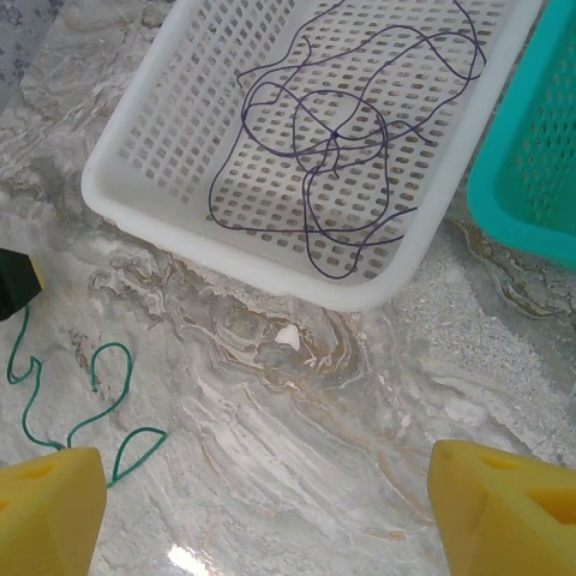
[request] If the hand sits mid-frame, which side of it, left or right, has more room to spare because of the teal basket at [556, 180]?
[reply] left
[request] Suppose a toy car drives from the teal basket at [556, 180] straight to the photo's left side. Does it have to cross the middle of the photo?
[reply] yes
